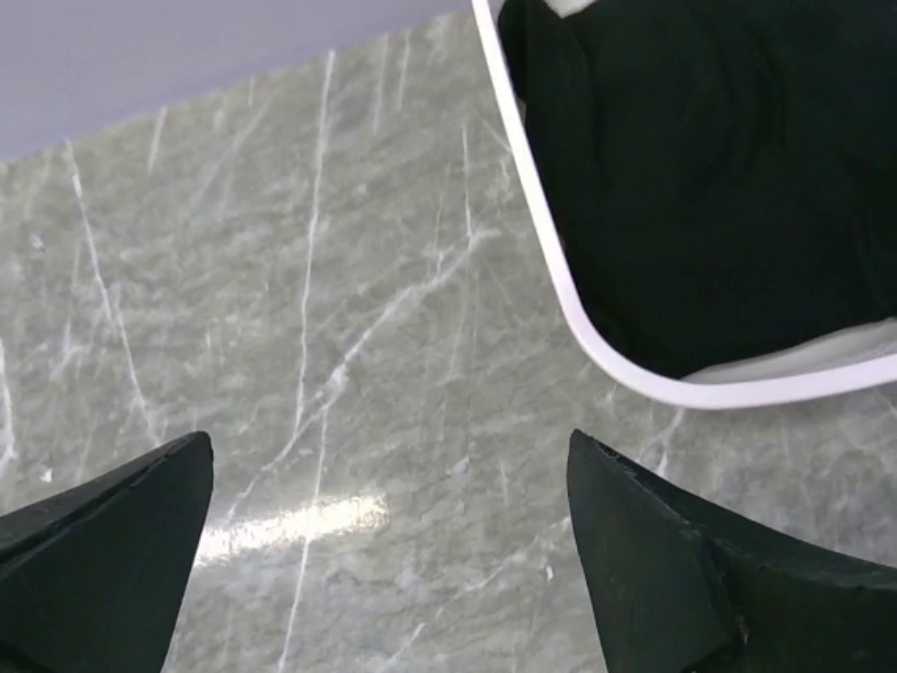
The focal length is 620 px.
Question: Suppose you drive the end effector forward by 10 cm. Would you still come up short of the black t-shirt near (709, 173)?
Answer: yes

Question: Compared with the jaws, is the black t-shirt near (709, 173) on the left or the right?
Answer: right

